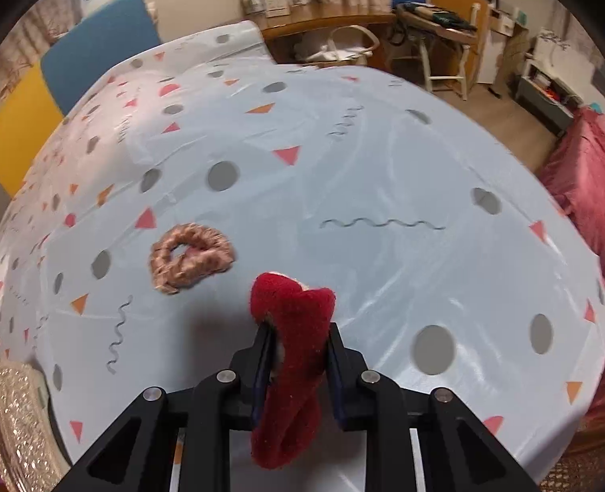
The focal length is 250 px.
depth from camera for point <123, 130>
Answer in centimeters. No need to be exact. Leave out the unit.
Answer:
24
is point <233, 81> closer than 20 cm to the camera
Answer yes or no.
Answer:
No.
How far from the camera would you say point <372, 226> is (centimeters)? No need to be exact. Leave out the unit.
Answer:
17
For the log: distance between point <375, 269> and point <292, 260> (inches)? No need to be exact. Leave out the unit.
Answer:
2
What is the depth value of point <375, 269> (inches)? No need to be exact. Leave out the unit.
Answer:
6
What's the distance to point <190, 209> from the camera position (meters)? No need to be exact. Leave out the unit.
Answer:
0.20
